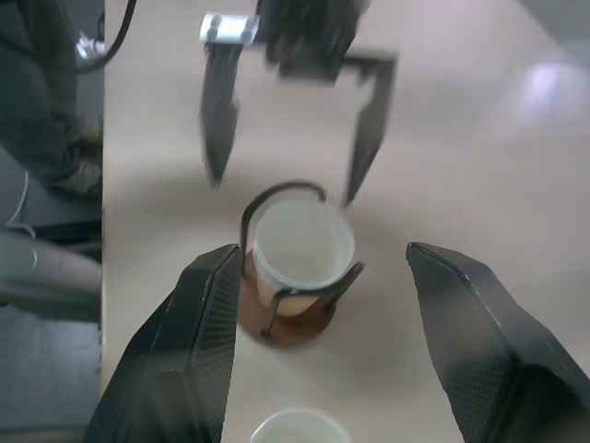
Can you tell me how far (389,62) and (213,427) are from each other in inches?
7.10

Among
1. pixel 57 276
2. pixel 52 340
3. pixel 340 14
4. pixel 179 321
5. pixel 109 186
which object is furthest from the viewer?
pixel 52 340

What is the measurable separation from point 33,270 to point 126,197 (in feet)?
0.613

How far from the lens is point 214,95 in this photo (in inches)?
7.51

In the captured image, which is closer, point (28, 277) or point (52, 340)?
point (28, 277)

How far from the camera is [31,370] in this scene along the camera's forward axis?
94.7 centimetres

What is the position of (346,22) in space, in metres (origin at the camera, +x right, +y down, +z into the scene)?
(0.026, -0.093, 0.168)

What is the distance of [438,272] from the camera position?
0.083 metres

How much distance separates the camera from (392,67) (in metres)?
0.186

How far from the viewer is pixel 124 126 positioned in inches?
16.53

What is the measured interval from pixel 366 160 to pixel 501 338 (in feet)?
0.454

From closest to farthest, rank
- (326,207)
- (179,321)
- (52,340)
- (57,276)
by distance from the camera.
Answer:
(179,321), (326,207), (57,276), (52,340)

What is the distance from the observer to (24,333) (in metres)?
0.984

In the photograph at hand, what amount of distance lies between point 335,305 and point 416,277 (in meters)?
0.253

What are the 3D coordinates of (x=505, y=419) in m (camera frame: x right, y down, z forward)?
(0.037, 0.034, 0.062)

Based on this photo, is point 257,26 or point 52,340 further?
point 52,340

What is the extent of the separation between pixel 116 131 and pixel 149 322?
16.12 inches

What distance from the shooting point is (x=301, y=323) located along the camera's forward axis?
1.086 ft

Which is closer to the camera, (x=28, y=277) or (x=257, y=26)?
(x=257, y=26)

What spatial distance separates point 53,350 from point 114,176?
84.3 centimetres

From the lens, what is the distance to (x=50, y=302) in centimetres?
49.6

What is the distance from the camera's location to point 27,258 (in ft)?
1.448

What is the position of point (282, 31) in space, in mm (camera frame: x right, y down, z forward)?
(-4, -90, 171)
